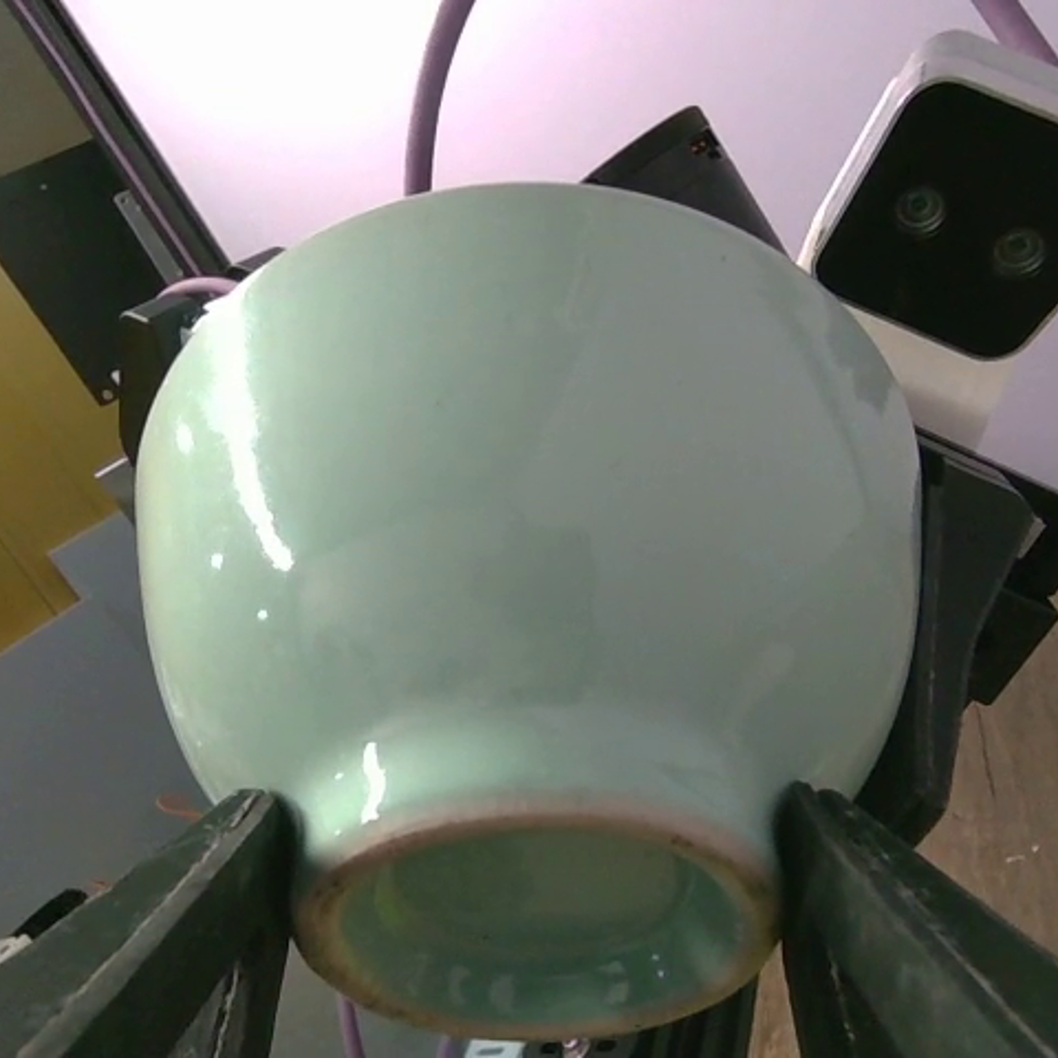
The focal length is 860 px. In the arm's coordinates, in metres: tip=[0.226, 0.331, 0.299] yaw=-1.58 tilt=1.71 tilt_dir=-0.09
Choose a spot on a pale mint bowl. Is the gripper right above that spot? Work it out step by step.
Pale mint bowl: at (527, 505)
Going straight down, the gripper lands at: (536, 839)
Gap right in the image ≈ 0.018 m
Gap up in the image ≈ -0.002 m
Image right, in the arm's axes = (cos(yaw), sin(yaw)) = (cos(-1.58), sin(-1.58)) = (-0.009, -1.000)
Image up, in the arm's axes = (-sin(yaw), cos(yaw)) = (1.000, -0.009)
Move = gap right · image right + gap up · image up = 0.018 · (-0.009, -1.000) + (-0.002) · (1.000, -0.009) = (-0.002, -0.018) m
Target = tip + move = (0.226, 0.331) + (-0.002, -0.018) = (0.224, 0.313) m
Distance to move = √((-0.002)² + (-0.018)²) = 0.018 m
Lined up (within 0.02 m)? 0.018 < 0.02, so yes
